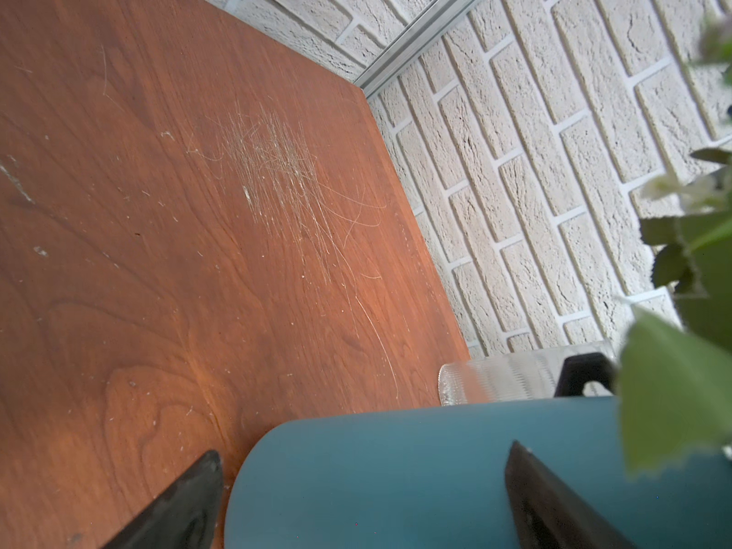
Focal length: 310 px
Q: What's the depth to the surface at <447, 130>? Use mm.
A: 561 millimeters
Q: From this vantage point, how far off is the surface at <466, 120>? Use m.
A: 0.541 meters
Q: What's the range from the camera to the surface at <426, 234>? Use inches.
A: 24.3 inches
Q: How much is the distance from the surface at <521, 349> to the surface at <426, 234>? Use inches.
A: 10.5 inches
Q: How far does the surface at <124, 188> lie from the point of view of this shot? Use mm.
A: 197 millimeters
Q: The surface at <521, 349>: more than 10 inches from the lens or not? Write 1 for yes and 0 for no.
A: 1
